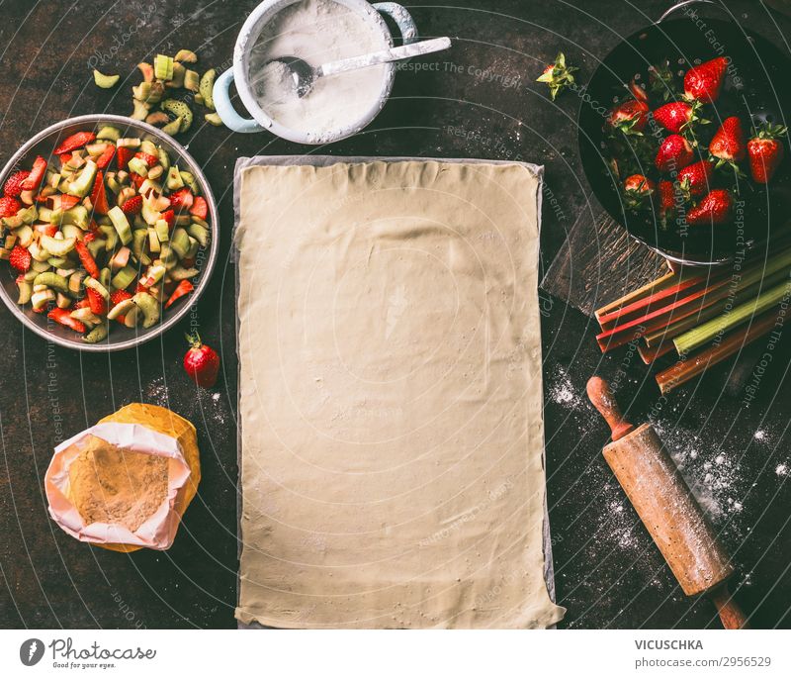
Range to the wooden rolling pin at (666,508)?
0.910 metres

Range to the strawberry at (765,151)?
0.866 metres

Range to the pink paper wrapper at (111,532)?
0.879 metres

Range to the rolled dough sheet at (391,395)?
0.938 metres

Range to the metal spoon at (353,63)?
0.898 metres

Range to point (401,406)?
0.937 metres

